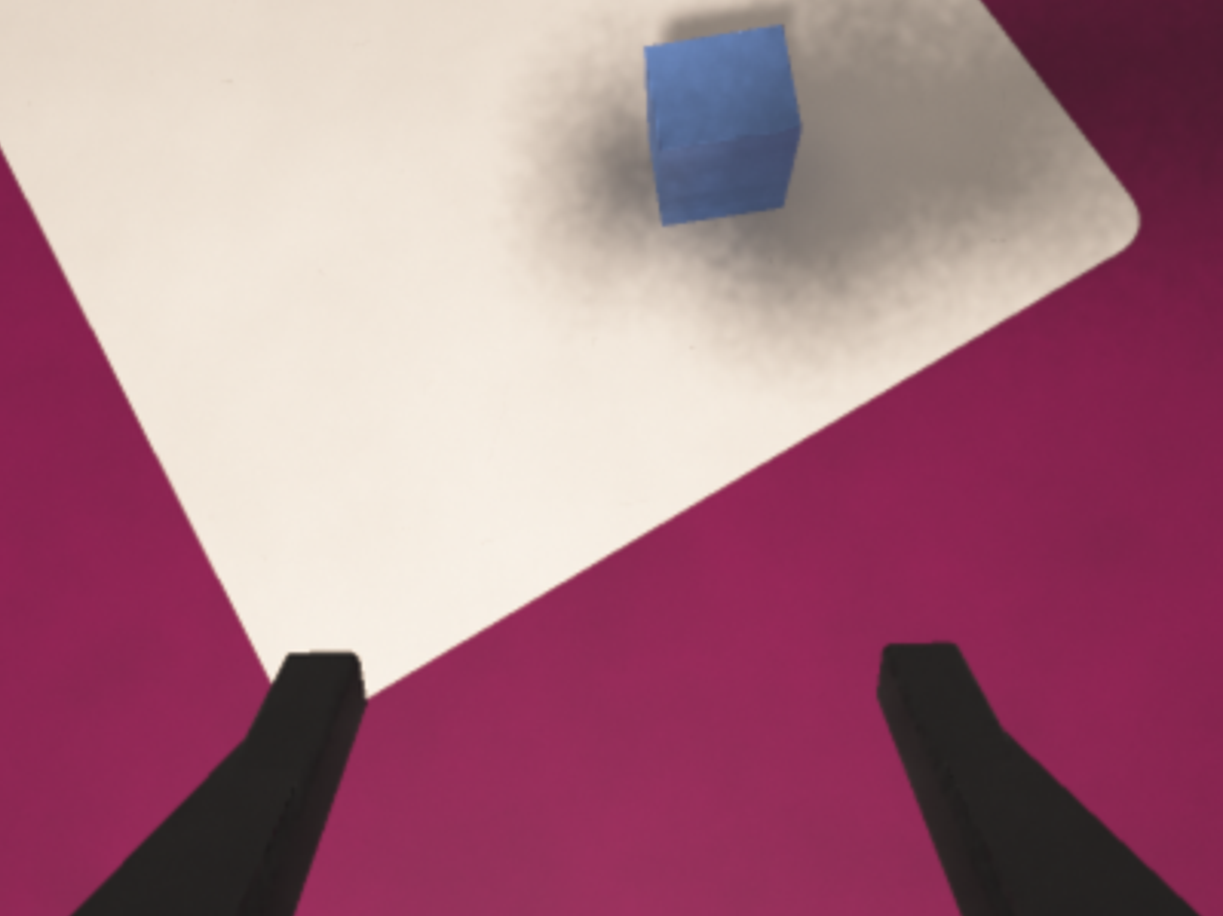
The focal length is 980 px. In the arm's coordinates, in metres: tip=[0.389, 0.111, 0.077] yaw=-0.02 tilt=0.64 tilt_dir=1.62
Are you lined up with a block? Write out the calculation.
Block: at (721, 124)
Spot straight below the gripper: (650, 671)
Gap right in the picture ~ 0.023 m
Gap up in the picture ~ 0.138 m
Picture right, in the arm's axes = (cos(yaw), sin(yaw)) = (cos(-0.02), sin(-0.02)) = (1.000, -0.020)
Picture up, in the arm's axes = (-sin(yaw), cos(yaw)) = (0.020, 1.000)
Move = gap right * picture right + gap up * picture up = 0.023 * (1.000, -0.020) + 0.138 * (0.020, 1.000) = (0.026, 0.138) m
Goal = tip + move = (0.389, 0.111) + (0.026, 0.138) = (0.415, 0.249) m
Distance to move = sqrt(0.026**2 + 0.138**2) = 0.140 m
Lined up (within 0.02 m)? 0.140 >= 0.02, so no
